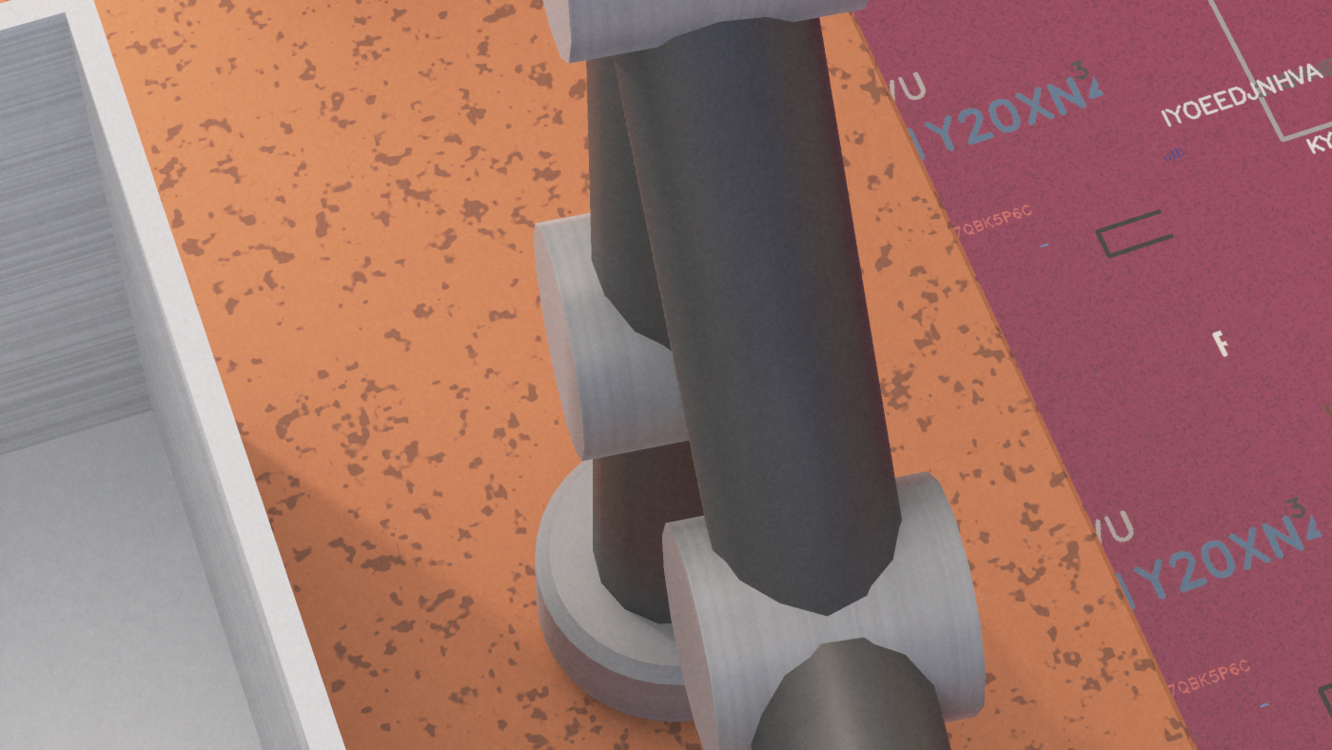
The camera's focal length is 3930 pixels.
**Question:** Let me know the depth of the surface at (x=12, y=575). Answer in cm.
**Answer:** It's 114.0 cm away.

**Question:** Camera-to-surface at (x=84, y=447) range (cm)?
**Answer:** Approximately 116.0 cm.

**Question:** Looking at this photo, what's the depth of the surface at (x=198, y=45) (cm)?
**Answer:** It's about 122.8 cm away.

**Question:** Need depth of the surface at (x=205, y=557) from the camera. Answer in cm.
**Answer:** Close to 110.5 cm.

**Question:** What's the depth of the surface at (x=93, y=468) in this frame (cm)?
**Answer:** It's 115.6 cm away.

